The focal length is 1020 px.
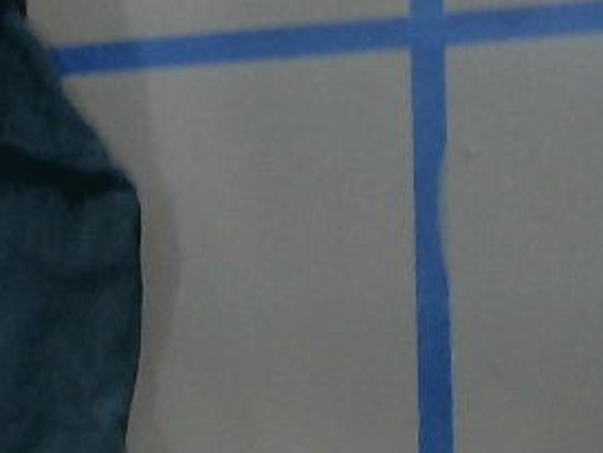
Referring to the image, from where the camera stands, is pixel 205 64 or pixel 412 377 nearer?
pixel 412 377

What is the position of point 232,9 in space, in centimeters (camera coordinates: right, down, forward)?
(-2.1, -6.5, 31.1)

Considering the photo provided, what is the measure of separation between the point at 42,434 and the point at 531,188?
0.522ft

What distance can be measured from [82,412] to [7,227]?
0.061 m

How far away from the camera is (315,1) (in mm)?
304

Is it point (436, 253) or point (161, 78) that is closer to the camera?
point (436, 253)

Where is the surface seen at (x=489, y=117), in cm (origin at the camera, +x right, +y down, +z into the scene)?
(5.3, -3.1, 28.6)

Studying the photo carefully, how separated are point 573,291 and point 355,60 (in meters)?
0.092

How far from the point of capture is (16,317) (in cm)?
31.2

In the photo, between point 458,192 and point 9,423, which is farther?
point 9,423

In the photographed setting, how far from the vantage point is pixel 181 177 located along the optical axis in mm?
308

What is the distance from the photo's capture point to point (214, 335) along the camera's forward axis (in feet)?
0.980

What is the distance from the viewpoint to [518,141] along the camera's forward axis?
283 millimetres

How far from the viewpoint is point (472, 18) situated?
29.1 centimetres

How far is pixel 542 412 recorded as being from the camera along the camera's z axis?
0.271 metres

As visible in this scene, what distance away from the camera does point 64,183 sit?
1.029 feet

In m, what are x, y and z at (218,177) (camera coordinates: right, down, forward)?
(-0.024, -0.015, 0.305)

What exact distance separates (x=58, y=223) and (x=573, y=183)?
0.153 meters

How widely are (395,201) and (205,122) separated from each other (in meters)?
0.063

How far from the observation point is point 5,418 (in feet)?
1.016

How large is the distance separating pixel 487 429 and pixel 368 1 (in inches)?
5.06
